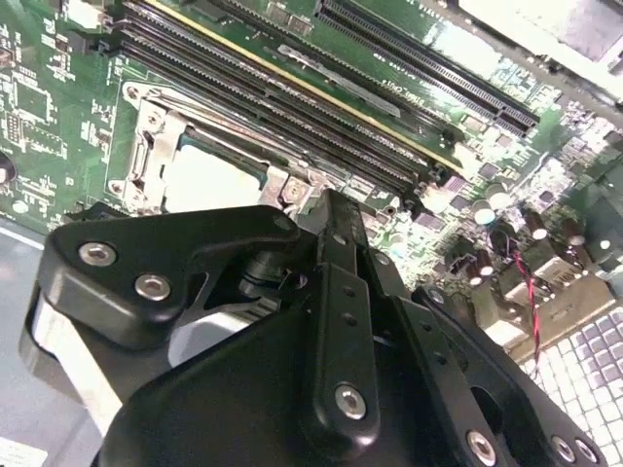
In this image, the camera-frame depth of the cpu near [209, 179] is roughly 181 millimeters.
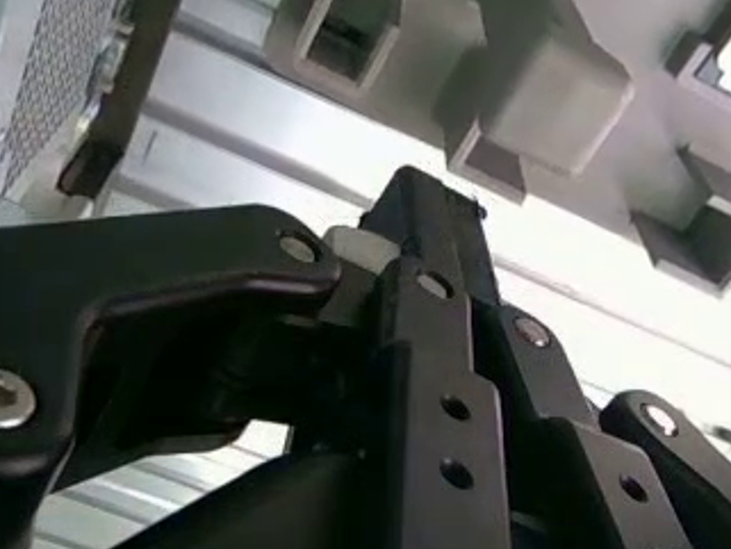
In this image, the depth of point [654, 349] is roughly 430 millimeters.
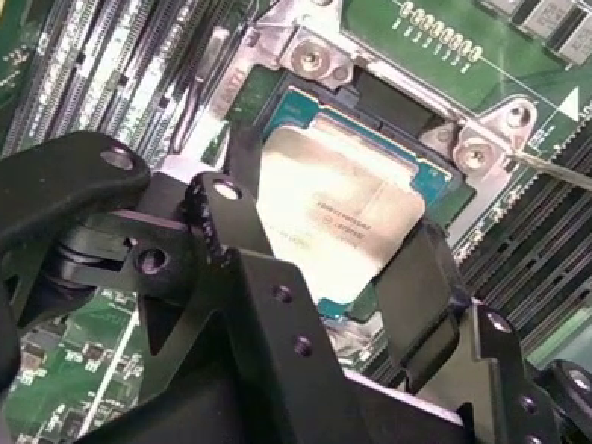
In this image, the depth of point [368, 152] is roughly 143 millimeters.
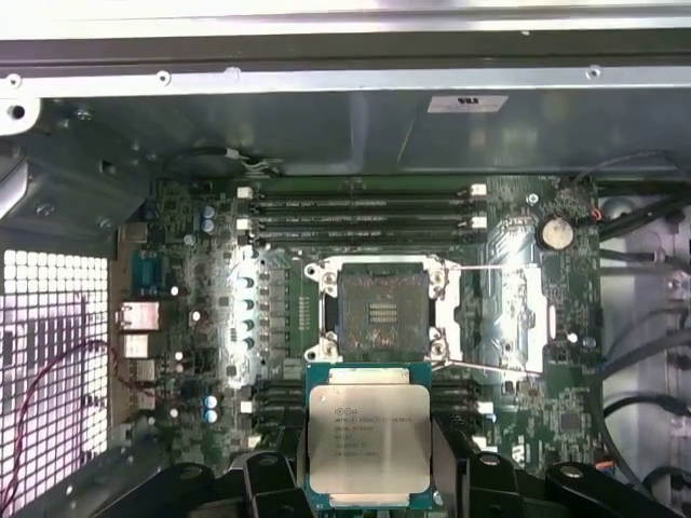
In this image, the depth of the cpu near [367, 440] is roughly 145 millimeters.
